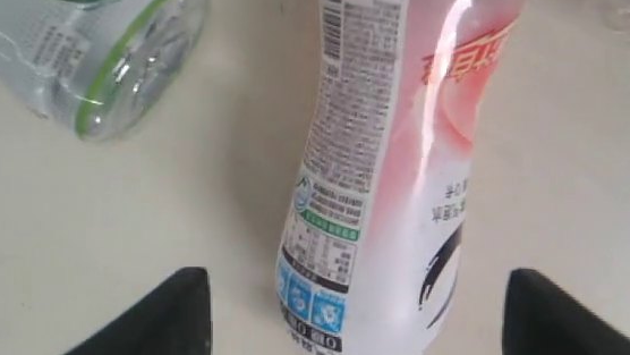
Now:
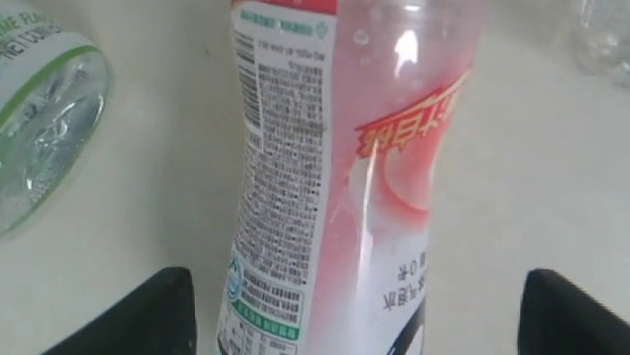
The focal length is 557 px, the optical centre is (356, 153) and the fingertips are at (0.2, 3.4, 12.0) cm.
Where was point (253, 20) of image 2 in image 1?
out of view
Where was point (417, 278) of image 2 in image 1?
[460, 200]
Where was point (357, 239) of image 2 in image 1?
[414, 158]
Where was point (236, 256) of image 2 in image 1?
[305, 175]
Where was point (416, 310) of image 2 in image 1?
[457, 228]
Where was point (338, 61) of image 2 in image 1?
[414, 0]
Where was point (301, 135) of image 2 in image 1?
[376, 63]
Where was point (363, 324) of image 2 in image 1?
[413, 232]
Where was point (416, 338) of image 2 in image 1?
[454, 255]
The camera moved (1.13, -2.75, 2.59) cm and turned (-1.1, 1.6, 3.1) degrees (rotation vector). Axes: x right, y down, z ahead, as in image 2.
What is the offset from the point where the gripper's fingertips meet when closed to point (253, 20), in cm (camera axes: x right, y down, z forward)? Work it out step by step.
Match in image 1: out of view, so can't triangulate
Depth by eye ≈ 12.7 cm
Right of the camera = (x - centre x) * depth / focal length = (253 - 356) * 12.7 / 557 = -2.3 cm
Down from the camera = (y - centre y) * depth / focal length = (20 - 153) * 12.7 / 557 = -3.0 cm
From the fingertips = (right, down, depth) - fingertips = (-2.3, -3.0, 12.7) - (0.2, 3.4, 12.0) = (-2.5, -6.4, 0.7) cm
Between the fingers? no
